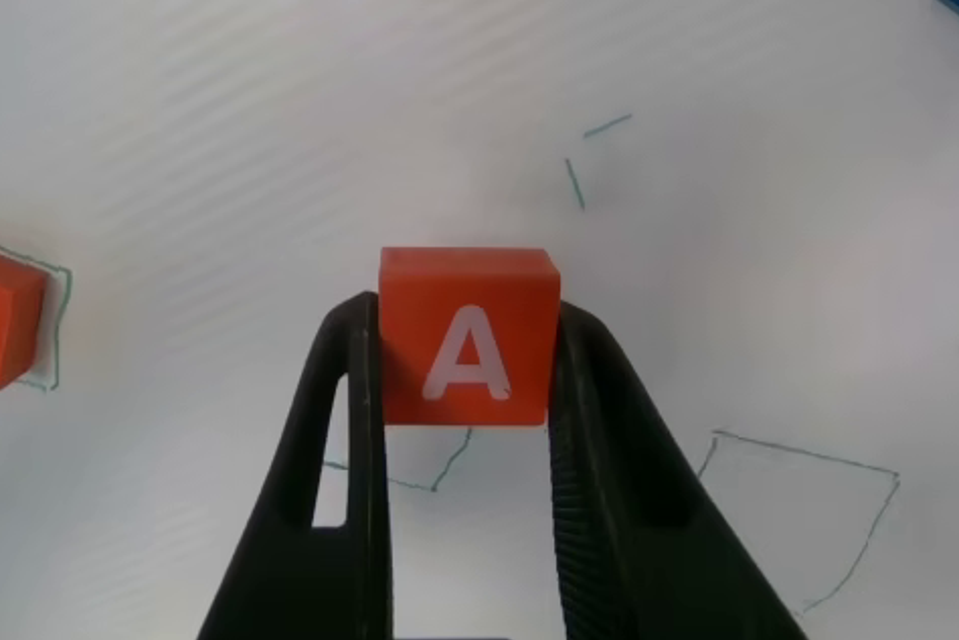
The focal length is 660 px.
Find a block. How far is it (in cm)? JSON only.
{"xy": [466, 296], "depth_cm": 10.8}
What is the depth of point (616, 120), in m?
0.150
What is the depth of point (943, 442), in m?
0.180
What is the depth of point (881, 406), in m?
0.176
